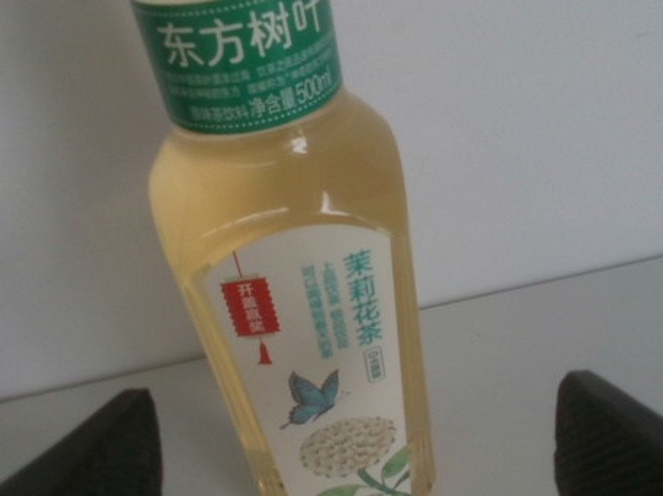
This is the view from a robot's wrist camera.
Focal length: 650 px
Input: How far sideways, vertically and forward or back is the bottle from the tool tip? In meters, please. Count right and up and forward as positive.
Output: (-0.02, 0.03, 0.04)
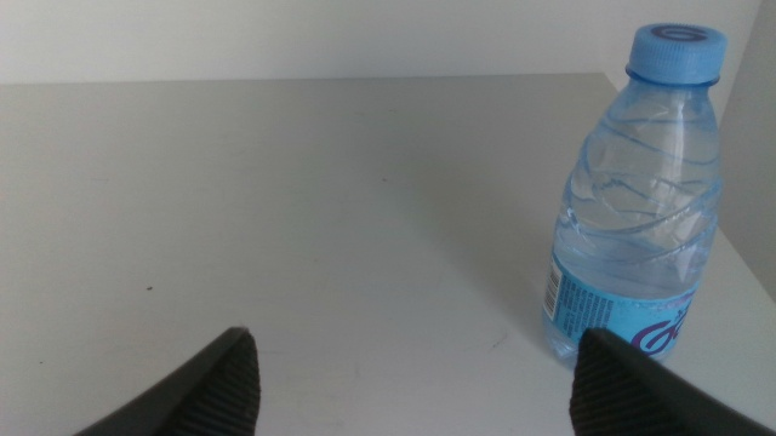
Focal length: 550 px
Input: How far sideways, vertically and forward or back is the blue ribbed cap from the tool tip? In meters, please. Use signs: + is right and up and forward.
Output: (0.09, 0.06, 0.10)
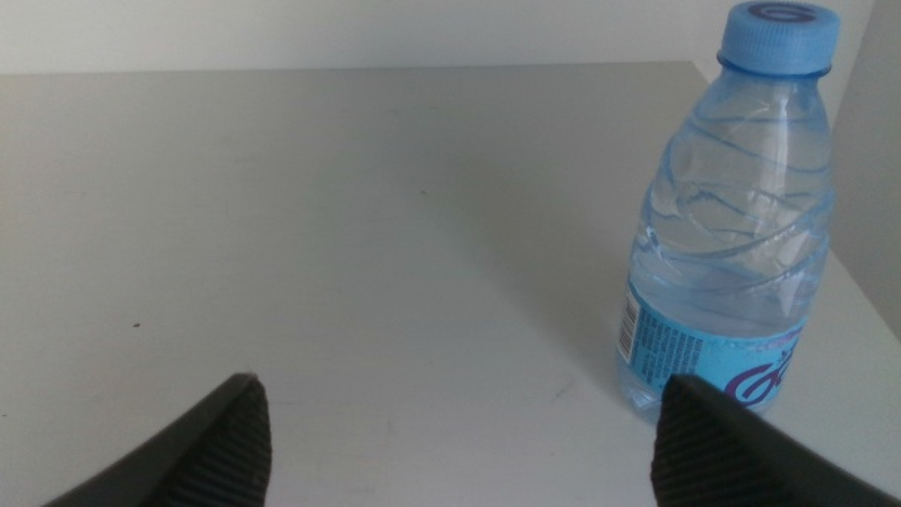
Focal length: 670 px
Input: How far sideways, vertically and forward or back is the blue ribbed cap from the tool tip? In meters, please. Positive means right and up and forward.
Output: (0.09, 0.06, 0.10)
